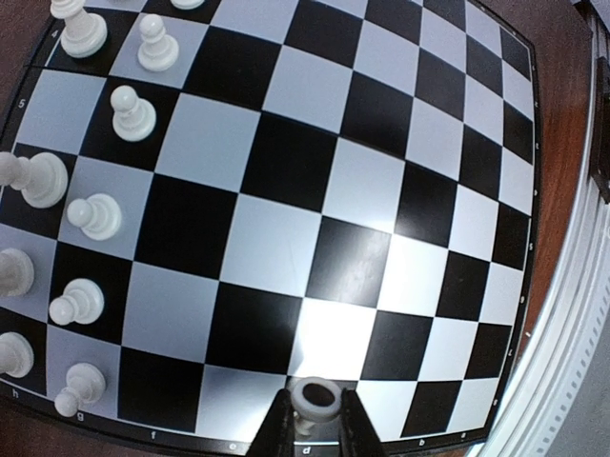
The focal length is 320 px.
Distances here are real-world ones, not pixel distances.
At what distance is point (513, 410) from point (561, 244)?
13.0 centimetres

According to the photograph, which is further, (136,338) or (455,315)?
(455,315)

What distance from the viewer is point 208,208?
4.20 inches

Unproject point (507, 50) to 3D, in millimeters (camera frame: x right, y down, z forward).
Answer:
(127, -122, 159)

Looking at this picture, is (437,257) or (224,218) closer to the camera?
(224,218)

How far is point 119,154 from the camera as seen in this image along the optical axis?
0.317 feet

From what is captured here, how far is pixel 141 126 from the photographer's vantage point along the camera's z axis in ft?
0.306

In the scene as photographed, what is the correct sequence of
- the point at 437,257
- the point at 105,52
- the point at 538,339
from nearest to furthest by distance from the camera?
the point at 105,52
the point at 437,257
the point at 538,339

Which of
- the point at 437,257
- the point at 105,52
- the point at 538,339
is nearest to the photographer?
the point at 105,52

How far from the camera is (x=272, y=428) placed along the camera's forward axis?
6.7 centimetres

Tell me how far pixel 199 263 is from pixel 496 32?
0.218m

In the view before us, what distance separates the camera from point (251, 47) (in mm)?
111

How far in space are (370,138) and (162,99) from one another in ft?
0.271

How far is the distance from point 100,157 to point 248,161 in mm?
55

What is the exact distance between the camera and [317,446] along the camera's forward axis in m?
0.063

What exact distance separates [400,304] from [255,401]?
0.233 feet

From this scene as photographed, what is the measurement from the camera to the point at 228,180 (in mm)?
109

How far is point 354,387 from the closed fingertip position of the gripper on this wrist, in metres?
0.036

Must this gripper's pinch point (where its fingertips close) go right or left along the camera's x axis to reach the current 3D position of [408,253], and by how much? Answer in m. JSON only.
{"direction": "right", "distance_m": 0.039}

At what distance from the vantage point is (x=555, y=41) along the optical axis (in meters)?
0.210

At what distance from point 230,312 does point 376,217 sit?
0.220 feet

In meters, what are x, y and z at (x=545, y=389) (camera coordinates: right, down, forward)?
(0.185, 0.122, 0.190)

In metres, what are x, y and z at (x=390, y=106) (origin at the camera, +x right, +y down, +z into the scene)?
(0.033, -0.057, 0.129)

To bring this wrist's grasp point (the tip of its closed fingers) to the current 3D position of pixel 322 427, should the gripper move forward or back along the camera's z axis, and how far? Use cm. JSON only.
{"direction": "back", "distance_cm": 2.3}

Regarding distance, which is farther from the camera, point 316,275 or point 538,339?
point 538,339

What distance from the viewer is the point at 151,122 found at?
97mm

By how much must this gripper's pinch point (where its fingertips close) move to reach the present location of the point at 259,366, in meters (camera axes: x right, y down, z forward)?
(-0.021, -0.005, 0.018)
